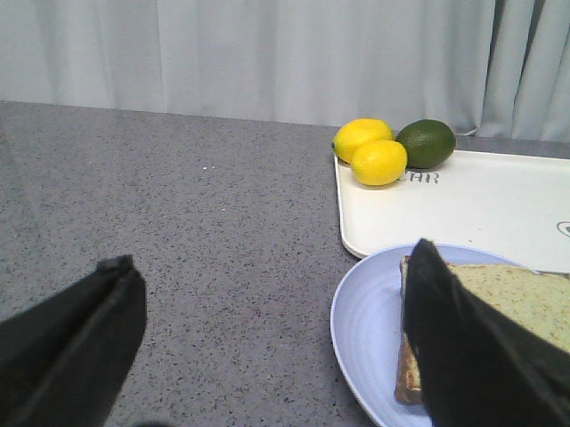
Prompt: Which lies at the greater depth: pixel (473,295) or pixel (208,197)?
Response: Of the pair pixel (473,295) and pixel (208,197), the one farther out is pixel (208,197).

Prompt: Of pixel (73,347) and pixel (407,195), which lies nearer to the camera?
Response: Measured from the camera, the closer of pixel (73,347) and pixel (407,195) is pixel (73,347).

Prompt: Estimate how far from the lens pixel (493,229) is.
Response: From where the picture was taken, pixel (493,229) is about 50.3 cm away.

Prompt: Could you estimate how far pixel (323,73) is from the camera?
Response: Along the camera's viewing axis, pixel (323,73) is 70.2 cm out.

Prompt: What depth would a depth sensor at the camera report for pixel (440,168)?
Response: Seen from the camera, pixel (440,168) lies at a depth of 62.3 cm.

